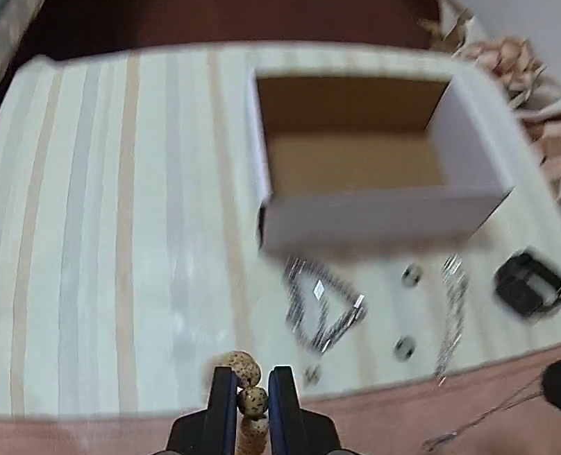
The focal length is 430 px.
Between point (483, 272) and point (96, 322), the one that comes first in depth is point (96, 322).
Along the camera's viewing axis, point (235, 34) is 45.0 inches out.
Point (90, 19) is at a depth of 45.9 inches.
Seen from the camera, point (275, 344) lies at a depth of 11.1 inches.
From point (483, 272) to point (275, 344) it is 7.2 inches.
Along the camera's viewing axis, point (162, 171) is 13.6 inches out.
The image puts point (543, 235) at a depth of 13.8 inches.
